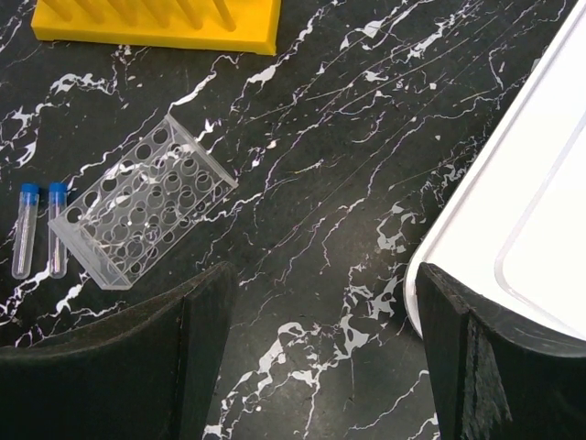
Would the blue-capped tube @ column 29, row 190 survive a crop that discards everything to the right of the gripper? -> Yes
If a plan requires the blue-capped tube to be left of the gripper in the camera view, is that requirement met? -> Yes
